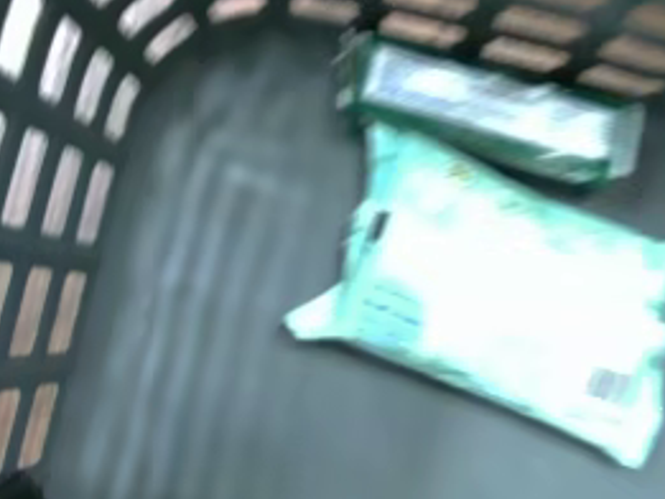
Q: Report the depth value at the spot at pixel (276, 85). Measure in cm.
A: It's about 30.1cm away.
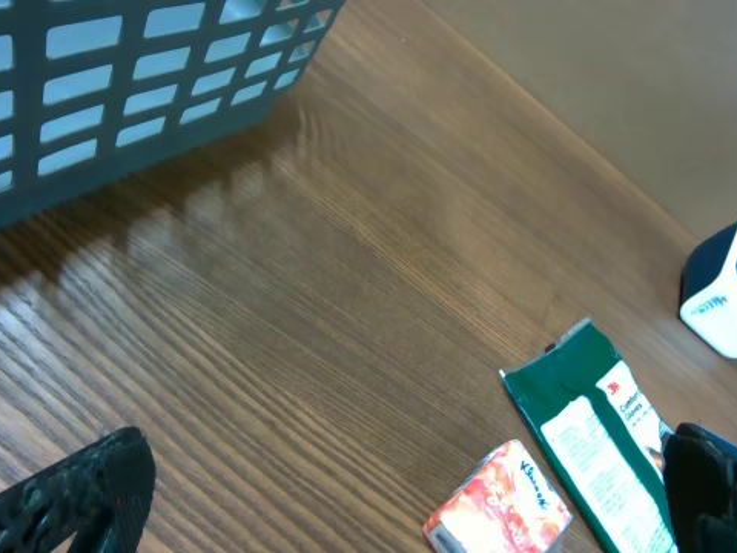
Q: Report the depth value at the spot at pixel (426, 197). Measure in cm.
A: It's about 40.6cm away.
